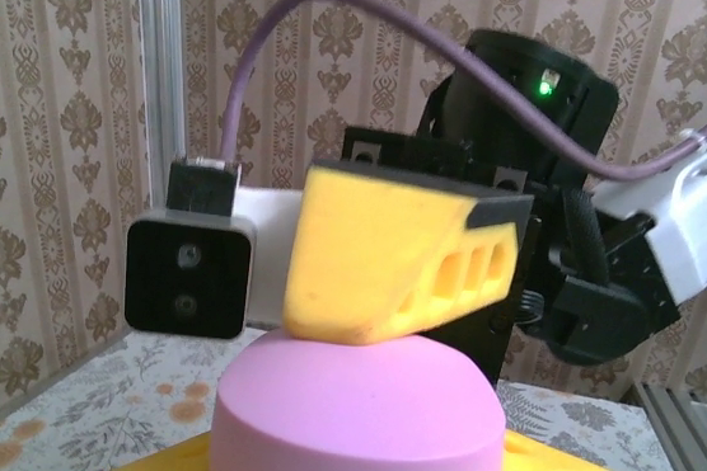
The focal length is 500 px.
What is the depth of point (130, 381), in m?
0.61
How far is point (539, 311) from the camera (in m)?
0.22
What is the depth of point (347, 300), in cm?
8.1
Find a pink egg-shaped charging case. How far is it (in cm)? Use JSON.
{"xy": [356, 455], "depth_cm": 5.0}
